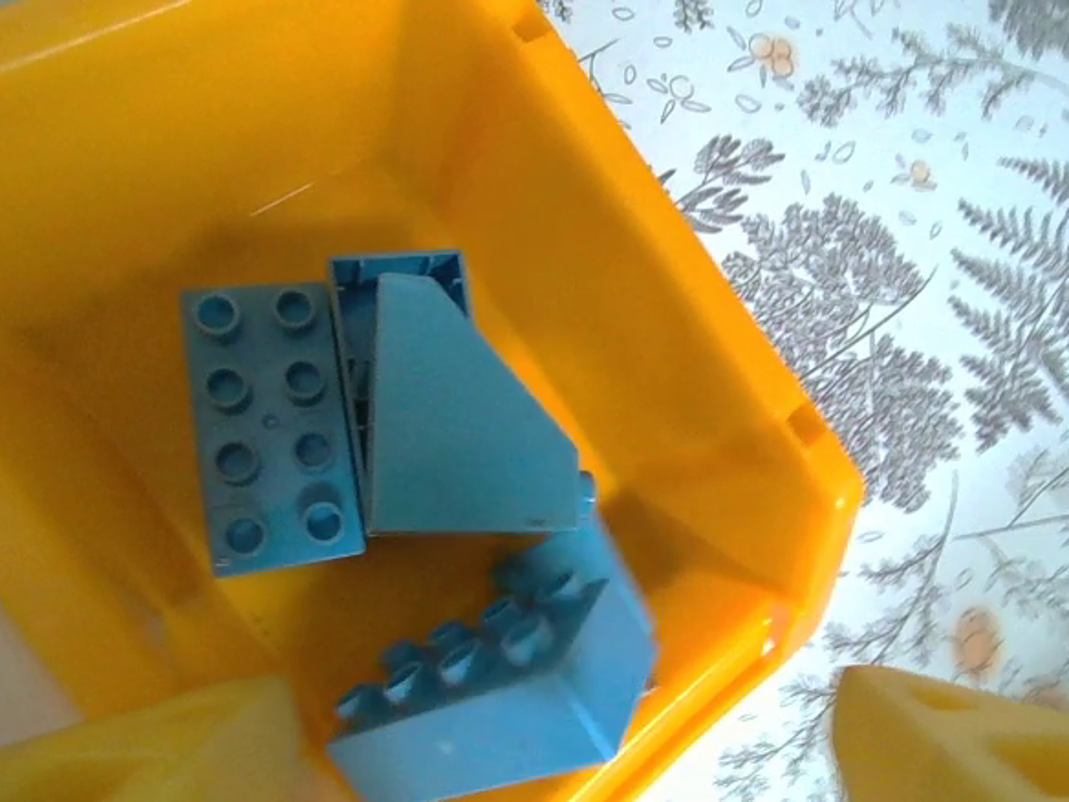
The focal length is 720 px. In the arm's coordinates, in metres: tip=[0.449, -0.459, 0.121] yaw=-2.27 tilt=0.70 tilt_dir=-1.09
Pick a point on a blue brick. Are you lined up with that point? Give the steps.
Blue brick: at (517, 700)
Going straight down, the gripper lands at: (503, 670)
Offset right in the picture ≈ 0.002 m
Offset up in the picture ≈ -0.004 m
Picture right, in the arm's axes = (cos(yaw), sin(yaw)) = (cos(-2.27), sin(-2.27)) = (-0.644, -0.765)
Picture up, in the arm's axes = (-sin(yaw), cos(yaw)) = (0.765, -0.644)
Move = offset right × picture right + offset up × picture up = 0.002 × (-0.644, -0.765) + (-0.004) × (0.765, -0.644) = (-0.004, 0.001) m
New position = tip + move = (0.449, -0.459) + (-0.004, 0.001) = (0.445, -0.458) m
Distance to move = √((-0.004)² + 0.001²) = 0.004 m
Lined up (within 0.02 m)? 0.004 < 0.02, so yes
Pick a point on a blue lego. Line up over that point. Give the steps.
Blue lego: at (277, 467)
Going straight down, the gripper lands at: (503, 670)
Offset right in the picture ≈ -0.041 m
Offset up in the picture ≈ 0.040 m
Picture right, in the arm's axes = (cos(yaw), sin(yaw)) = (cos(-2.27), sin(-2.27)) = (-0.644, -0.765)
Picture up, in the arm's axes = (-sin(yaw), cos(yaw)) = (0.765, -0.644)
Move = offset right × picture right + offset up × picture up = -0.041 × (-0.644, -0.765) + 0.040 × (0.765, -0.644) = (0.057, 0.006) m
New position = tip + move = (0.449, -0.459) + (0.057, 0.006) = (0.506, -0.453) m
Distance to move = √(0.057² + 0.006²) = 0.057 m
Lined up before the move (within 0.02 m)? 0.057 ≥ 0.02, so no
